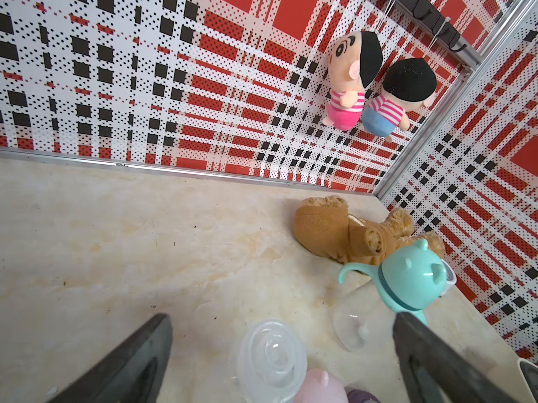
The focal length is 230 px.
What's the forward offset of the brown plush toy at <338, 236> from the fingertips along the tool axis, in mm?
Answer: 296
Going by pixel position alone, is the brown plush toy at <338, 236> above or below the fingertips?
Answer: above
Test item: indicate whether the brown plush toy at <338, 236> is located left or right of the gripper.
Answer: right
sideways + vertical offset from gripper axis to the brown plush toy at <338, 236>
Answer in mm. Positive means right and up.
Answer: 109, -179
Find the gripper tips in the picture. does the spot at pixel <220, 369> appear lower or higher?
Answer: lower
